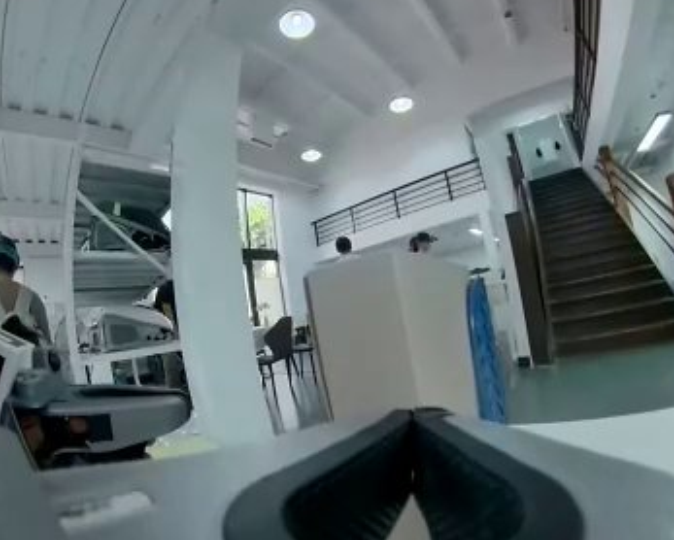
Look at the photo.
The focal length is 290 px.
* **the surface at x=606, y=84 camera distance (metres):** 1.88
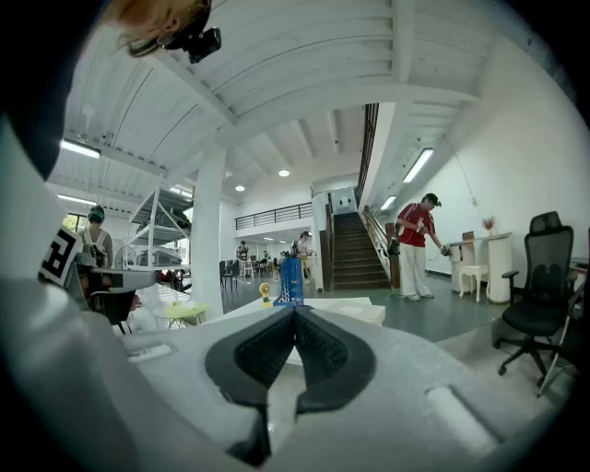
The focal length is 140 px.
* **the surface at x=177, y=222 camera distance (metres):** 1.34
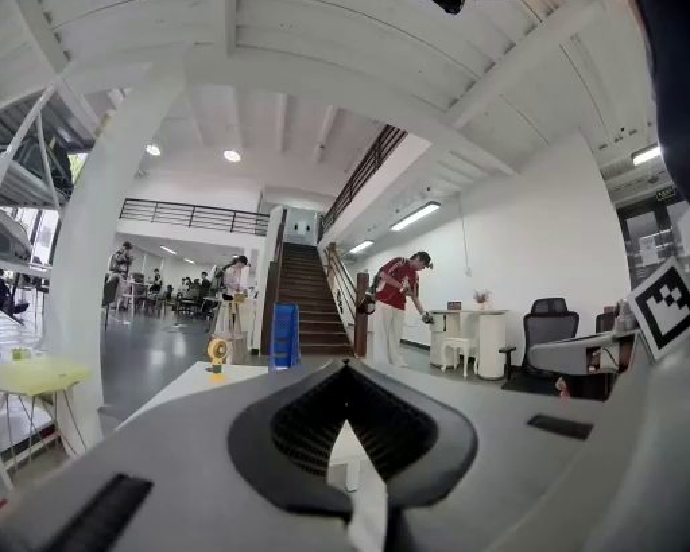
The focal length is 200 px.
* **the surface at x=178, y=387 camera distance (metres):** 0.54
